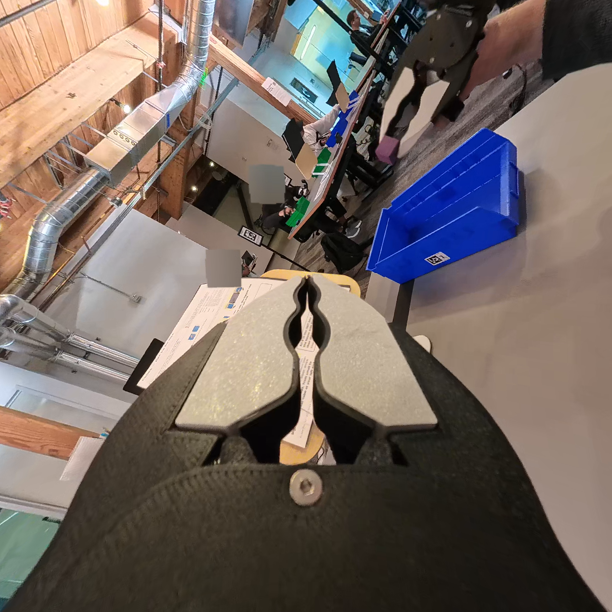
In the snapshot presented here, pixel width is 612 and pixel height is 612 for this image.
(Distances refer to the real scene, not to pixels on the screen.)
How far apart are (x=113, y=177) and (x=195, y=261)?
6.172ft

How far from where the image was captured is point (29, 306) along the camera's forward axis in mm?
2529

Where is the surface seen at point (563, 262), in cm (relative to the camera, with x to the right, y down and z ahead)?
(35.6, -6.1, 36.6)

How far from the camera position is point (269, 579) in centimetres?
4.0

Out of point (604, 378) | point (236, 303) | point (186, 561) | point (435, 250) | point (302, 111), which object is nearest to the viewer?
point (186, 561)

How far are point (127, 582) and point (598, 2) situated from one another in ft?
1.673

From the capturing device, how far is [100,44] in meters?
2.952

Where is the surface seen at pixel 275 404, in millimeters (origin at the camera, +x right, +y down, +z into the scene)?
(-7, 24, 68)

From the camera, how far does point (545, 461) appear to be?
29.5cm

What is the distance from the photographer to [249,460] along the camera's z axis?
5.7cm

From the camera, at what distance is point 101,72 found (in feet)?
9.458

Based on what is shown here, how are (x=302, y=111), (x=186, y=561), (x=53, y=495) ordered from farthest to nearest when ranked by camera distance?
(x=302, y=111)
(x=53, y=495)
(x=186, y=561)

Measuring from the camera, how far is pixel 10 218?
122.72 inches

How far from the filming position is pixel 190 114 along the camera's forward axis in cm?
466.2

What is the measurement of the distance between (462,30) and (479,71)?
0.170 ft

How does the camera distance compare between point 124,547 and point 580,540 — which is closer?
point 124,547

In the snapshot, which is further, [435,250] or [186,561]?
[435,250]

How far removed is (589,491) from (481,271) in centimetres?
33.0

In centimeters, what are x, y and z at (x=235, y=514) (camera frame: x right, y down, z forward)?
(-1.2, 3.5, 4.6)

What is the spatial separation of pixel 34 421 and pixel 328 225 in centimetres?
285.0

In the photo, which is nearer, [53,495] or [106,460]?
[106,460]

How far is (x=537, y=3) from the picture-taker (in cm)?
28.6

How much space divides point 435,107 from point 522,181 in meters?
0.294
